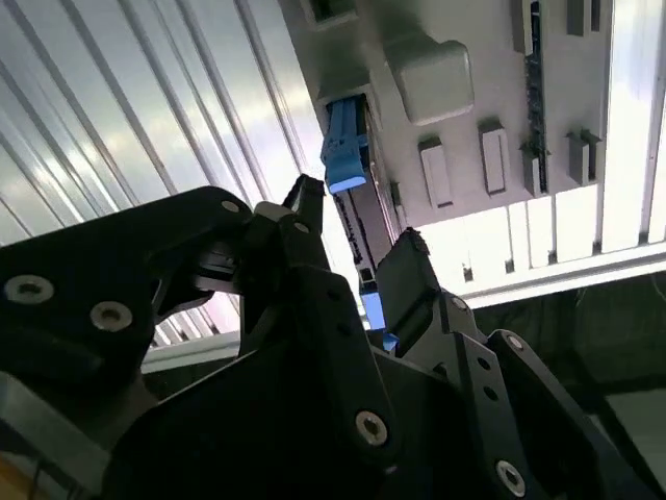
- Would the disk located at (347, 167) be more than 10 inches from the camera in this shot? Format: JSON
- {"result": false}
- What is the distance between the disk located at (347, 167) and pixel (615, 205), measured point to point? (in inches) Format: JSON
- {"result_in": 11.9}
- I'd like the distance from the camera to pixel (615, 205). (in inches) Format: JSON
- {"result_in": 14.2}
- Roughly how far is pixel (258, 19) from pixel (447, 261) in the actual scene? (in inches) Format: JSON
- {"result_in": 10.4}
- What's the depth of pixel (258, 19) in this frame? (in inches) Format: JSON
- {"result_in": 11.5}
- Depth to pixel (447, 261), please. (in inches) Format: JSON
- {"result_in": 15.8}
- I'd like the distance from the camera to pixel (479, 446). (in inches) Format: JSON
- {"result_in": 2.7}
- Tell me the distance between the camera and pixel (265, 173). (in inches) Format: JSON
- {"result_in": 14.1}
